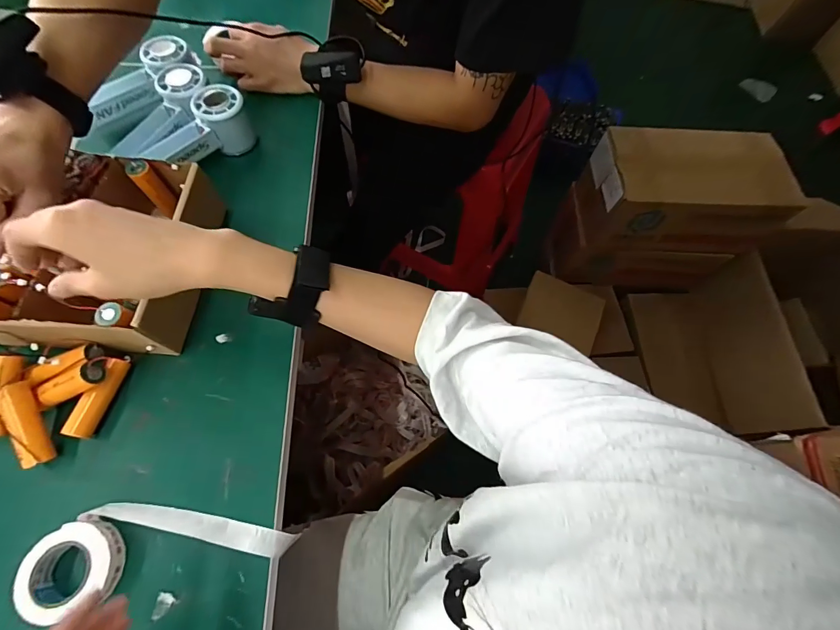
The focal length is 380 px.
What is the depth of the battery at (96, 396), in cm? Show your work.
Edges: (121, 358), (73, 438)
Real size ≈ 8.6 cm
Apparent size = √((121 − 73)² + (438 − 358)²) = 93 px
Depth = focal length × real size ÷ apparent size = 380 × 8.6 ÷ 93 = 35.1 cm
